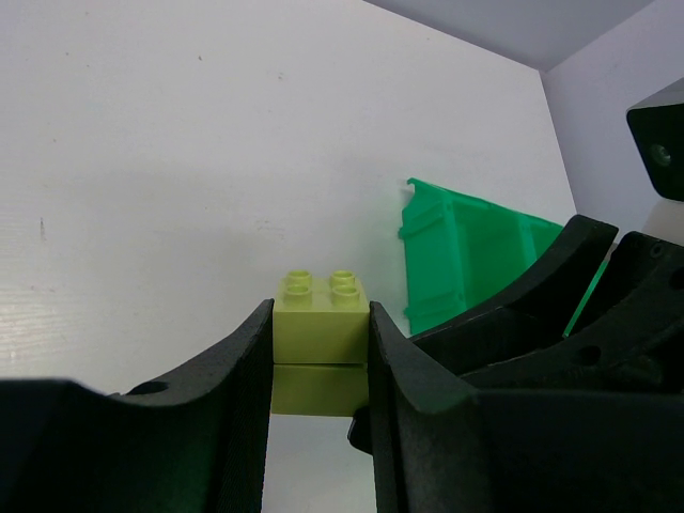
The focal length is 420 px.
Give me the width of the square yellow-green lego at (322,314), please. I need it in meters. 0.030 meters
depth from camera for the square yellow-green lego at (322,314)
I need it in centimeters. 13.2 centimeters
